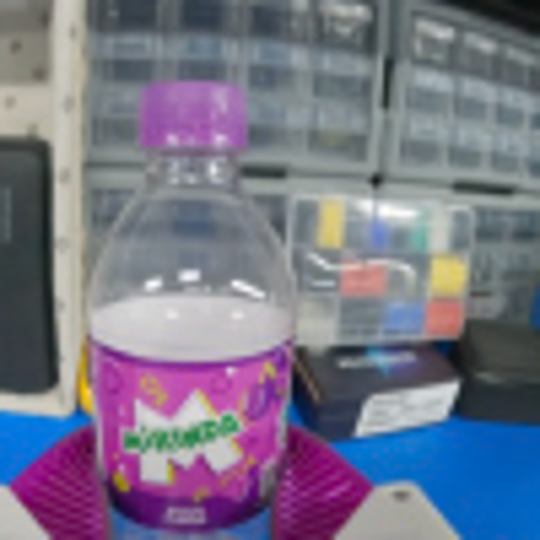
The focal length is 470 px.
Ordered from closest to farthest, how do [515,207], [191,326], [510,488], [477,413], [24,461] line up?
[191,326], [24,461], [510,488], [477,413], [515,207]

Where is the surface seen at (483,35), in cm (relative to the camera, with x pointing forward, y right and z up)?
(41.5, 23.6, 23.5)

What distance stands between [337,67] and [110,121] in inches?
8.24

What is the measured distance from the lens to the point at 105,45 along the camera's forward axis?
0.347m

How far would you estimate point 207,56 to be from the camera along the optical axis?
0.374 metres

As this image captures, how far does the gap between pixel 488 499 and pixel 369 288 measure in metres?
0.221

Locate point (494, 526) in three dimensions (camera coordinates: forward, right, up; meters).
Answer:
(0.290, 0.182, -0.198)

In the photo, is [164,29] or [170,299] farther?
[164,29]

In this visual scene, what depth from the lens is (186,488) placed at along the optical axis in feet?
0.334

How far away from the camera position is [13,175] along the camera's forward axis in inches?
11.00

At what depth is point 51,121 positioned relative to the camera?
0.339 meters

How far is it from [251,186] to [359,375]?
0.628 feet

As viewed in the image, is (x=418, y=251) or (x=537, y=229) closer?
(x=418, y=251)

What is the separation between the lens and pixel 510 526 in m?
0.287

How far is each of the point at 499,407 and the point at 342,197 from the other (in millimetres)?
253

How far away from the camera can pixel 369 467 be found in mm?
358

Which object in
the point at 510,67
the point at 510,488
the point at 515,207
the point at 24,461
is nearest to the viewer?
the point at 24,461

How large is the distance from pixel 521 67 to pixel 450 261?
237 mm

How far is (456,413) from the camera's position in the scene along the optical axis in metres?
0.423

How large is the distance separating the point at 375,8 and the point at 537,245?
0.357m

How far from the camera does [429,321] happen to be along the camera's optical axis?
1.455 ft

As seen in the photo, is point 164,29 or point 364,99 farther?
point 364,99

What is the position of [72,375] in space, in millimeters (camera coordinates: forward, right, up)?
(351, -155, -88)
